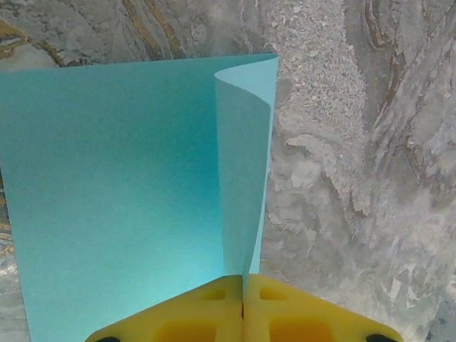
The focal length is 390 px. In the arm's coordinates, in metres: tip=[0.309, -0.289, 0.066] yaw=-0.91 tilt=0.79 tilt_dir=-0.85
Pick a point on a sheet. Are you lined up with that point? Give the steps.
Sheet: at (130, 208)
Going straight down, the gripper lands at: (139, 222)
Offset right in the image ≈ -0.002 m
Offset up in the image ≈ 0.005 m
Image right, in the arm's axes = (cos(yaw), sin(yaw)) = (cos(-0.91), sin(-0.91)) = (0.614, -0.790)
Image up, in the arm's axes = (-sin(yaw), cos(yaw)) = (0.790, 0.614)
Move = offset right · image right + offset up · image up = -0.002 · (0.614, -0.790) + 0.005 · (0.790, 0.614) = (0.003, 0.005) m
Goal = tip + move = (0.309, -0.289) + (0.003, 0.005) = (0.312, -0.284) m
Distance to move = √(0.003² + 0.005²) = 0.006 m
Lined up (within 0.02 m)? 0.006 < 0.02, so yes
